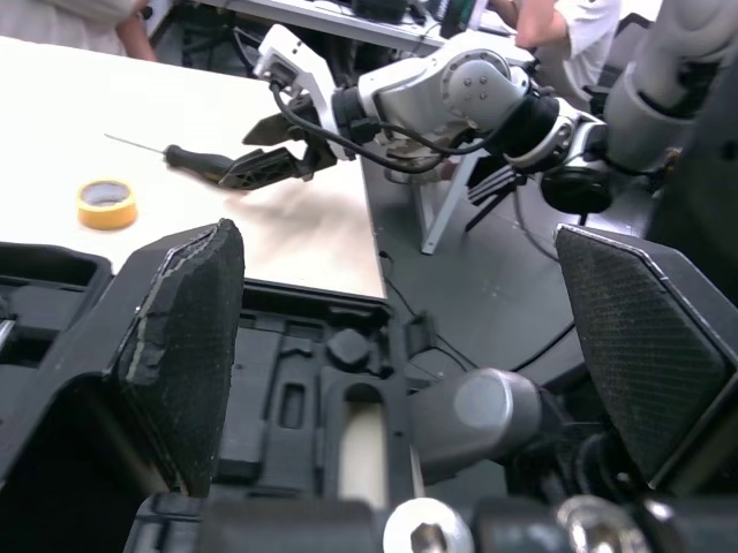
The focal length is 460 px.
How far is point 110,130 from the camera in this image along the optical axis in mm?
499

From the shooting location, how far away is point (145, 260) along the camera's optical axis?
68 mm

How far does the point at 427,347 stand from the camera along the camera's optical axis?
0.319m

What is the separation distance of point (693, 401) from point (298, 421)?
0.240 m

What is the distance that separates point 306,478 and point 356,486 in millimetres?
29

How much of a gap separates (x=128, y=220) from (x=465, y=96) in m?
0.294

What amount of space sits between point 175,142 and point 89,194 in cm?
14.3

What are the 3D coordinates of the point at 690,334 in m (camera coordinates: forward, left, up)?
(0.061, -0.044, -0.008)

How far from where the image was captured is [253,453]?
249 millimetres

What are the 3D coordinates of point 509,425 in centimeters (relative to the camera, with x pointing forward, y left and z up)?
(45.8, -14.4, -15.6)

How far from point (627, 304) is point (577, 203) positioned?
35.8 cm

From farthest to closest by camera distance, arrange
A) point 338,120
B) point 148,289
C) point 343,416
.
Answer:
point 338,120 > point 343,416 > point 148,289

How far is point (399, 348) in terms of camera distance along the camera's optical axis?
316 millimetres

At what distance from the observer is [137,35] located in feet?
3.156

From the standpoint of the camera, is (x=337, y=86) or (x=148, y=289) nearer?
(x=148, y=289)

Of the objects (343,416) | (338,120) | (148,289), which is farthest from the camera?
(338,120)

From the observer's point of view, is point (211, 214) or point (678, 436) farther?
point (211, 214)

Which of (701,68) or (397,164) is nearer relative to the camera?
(701,68)

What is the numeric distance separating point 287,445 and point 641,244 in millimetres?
227

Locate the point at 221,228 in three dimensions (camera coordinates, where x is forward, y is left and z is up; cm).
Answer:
(9.0, 2.9, 0.9)

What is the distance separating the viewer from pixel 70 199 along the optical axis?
39.6 cm

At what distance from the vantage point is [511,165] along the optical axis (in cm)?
39.1

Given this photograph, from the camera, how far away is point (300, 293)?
0.312 meters
